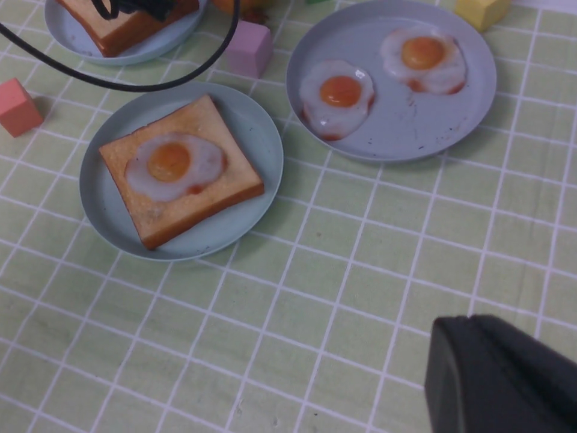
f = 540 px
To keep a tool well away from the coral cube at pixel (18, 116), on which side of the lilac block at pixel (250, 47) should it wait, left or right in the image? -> right
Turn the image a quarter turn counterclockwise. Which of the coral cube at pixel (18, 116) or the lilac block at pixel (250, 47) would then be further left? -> the lilac block
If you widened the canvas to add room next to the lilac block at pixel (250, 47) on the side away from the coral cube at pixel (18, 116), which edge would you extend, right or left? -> right
